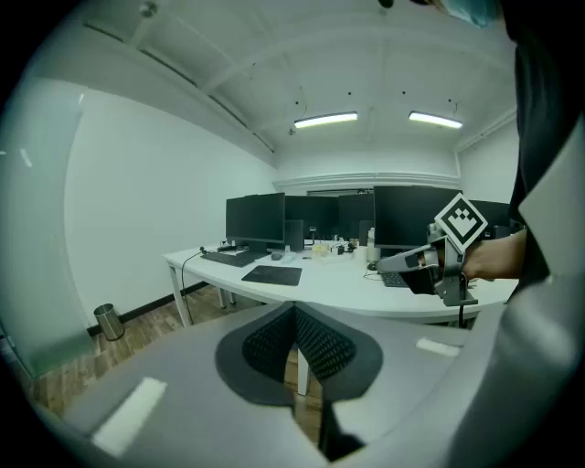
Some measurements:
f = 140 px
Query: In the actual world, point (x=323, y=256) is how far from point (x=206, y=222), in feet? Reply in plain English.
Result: Point (x=206, y=222) lies at a distance from point (x=323, y=256) of about 6.1ft.
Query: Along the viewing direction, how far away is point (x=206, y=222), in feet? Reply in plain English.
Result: The estimated depth of point (x=206, y=222) from the camera is 6.2ft.
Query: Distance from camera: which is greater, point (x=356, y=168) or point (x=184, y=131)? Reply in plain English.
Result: Of point (x=356, y=168) and point (x=184, y=131), the more remote from the camera is point (x=356, y=168).
